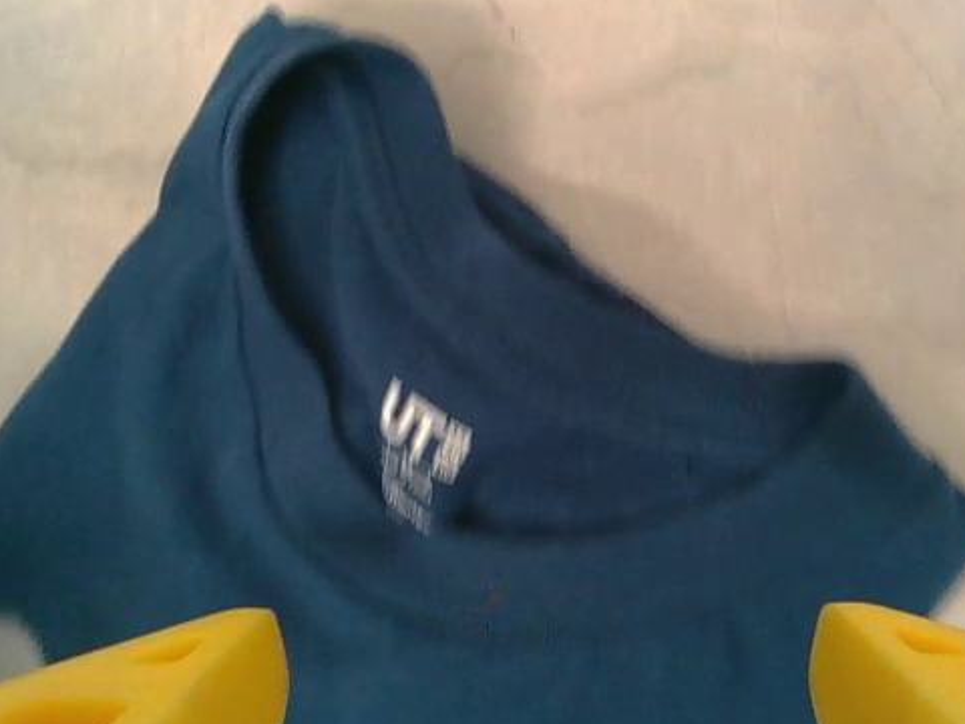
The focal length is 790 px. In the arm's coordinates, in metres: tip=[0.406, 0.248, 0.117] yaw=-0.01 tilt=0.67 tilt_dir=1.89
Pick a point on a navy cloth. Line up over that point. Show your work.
Navy cloth: at (549, 537)
Going straight down, the gripper lands at: (645, 571)
Offset right in the picture ~ -0.021 m
Offset up in the picture ~ 0.008 m
Picture right, in the arm's axes = (cos(yaw), sin(yaw)) = (cos(-0.01), sin(-0.01)) = (1.000, -0.010)
Picture up, in the arm's axes = (-sin(yaw), cos(yaw)) = (0.010, 1.000)
Move = offset right * picture right + offset up * picture up = -0.021 * (1.000, -0.010) + 0.008 * (0.010, 1.000) = (-0.021, 0.008) m
Target = tip + move = (0.406, 0.248) + (-0.021, 0.008) = (0.385, 0.256) m
Distance to move = sqrt((-0.021)**2 + 0.008**2) = 0.022 m
Lined up before the move (within 0.02 m)? 0.022 >= 0.02, so no
